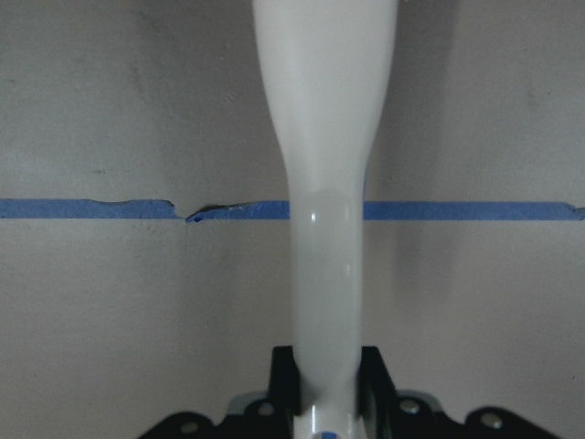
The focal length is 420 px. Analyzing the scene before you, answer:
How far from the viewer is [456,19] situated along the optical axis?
0.16 metres

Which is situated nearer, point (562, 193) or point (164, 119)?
point (164, 119)

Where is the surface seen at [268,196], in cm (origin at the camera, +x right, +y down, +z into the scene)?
(-1.4, -0.9, 19.6)

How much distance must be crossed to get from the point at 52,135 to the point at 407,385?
0.23 meters

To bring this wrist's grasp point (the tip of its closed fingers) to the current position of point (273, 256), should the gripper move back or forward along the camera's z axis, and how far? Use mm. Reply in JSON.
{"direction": "forward", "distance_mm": 52}

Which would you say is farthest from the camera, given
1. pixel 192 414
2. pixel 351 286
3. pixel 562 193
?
pixel 562 193

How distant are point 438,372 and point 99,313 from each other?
0.20 metres

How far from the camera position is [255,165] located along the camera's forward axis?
188 millimetres

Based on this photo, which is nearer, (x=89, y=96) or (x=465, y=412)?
(x=89, y=96)

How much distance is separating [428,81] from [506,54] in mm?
32

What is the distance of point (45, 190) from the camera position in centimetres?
19.1

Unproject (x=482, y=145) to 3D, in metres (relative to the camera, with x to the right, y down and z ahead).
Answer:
(0.082, -0.031, 0.188)

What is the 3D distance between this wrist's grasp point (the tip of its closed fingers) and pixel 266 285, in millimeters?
70

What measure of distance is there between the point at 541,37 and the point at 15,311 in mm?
280

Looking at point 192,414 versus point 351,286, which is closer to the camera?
point 192,414

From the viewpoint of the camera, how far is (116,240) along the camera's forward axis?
204mm

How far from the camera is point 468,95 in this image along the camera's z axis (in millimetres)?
177

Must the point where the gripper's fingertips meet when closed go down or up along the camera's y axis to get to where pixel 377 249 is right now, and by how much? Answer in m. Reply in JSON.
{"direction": "up", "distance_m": 0.044}

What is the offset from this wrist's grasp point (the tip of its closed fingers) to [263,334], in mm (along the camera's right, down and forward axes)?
(-30, 5, 76)

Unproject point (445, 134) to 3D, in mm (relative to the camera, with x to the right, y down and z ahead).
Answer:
(65, -36, 185)

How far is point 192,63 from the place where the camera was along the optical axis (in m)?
0.17

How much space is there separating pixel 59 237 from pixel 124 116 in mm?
71

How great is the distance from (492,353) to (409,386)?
53mm

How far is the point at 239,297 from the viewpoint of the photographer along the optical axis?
0.22 meters

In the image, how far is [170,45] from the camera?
16.4cm

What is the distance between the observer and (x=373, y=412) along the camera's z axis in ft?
0.41

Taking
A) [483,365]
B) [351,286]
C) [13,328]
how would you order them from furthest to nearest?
[483,365]
[13,328]
[351,286]
